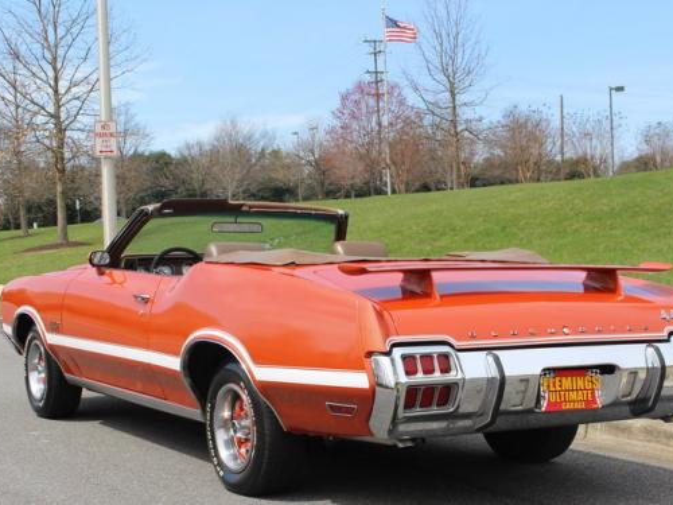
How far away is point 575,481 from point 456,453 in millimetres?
903

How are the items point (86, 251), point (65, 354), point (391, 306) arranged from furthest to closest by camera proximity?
1. point (86, 251)
2. point (65, 354)
3. point (391, 306)

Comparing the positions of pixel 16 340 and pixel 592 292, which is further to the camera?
pixel 16 340

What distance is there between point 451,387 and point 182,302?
182 centimetres

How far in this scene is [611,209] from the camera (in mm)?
21247

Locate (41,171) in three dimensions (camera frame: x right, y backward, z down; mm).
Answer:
(-13633, -43351, -3729)

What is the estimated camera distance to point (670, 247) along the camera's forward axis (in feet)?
54.1

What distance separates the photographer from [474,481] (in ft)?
16.9

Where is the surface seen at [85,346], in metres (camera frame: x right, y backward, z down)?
(-1.64, -6.14, 0.62)

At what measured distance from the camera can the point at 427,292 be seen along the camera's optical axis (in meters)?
4.19

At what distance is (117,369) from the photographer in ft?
19.0

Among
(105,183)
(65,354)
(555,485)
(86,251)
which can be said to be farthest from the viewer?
(86,251)

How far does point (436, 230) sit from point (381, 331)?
65.0 ft

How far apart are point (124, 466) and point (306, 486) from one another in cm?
126

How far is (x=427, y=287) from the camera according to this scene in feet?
13.8

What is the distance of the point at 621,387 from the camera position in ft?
13.9

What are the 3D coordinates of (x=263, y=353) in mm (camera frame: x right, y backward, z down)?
(-345, -4391, 475)

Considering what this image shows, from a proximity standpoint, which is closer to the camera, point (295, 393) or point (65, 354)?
point (295, 393)

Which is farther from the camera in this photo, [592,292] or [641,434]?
[641,434]

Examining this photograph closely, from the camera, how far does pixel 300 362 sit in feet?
13.7

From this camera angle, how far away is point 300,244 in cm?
551

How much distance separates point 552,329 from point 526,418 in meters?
0.42

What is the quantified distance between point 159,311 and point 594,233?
15.3 meters
